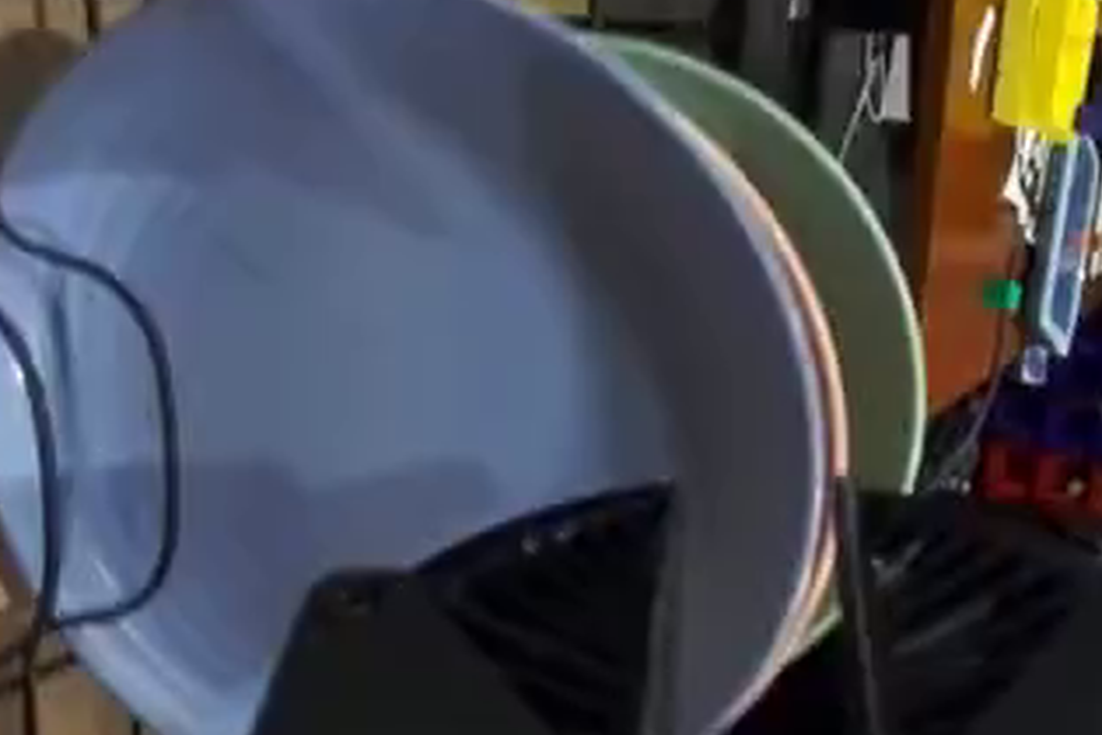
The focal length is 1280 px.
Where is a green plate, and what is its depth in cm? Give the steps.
Location: (844, 246)
Edge pixels: (694, 57), (922, 439)
Apparent span = sqrt((922 - 694)^2 + (439 - 57)^2) = 445 px
Real span ≈ 10.5 cm
Depth = focal length * real span / apparent span = 1280 * 10.5 / 445 = 30.2 cm
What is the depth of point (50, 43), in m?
0.270
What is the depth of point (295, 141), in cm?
24.7
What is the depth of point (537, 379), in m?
0.264
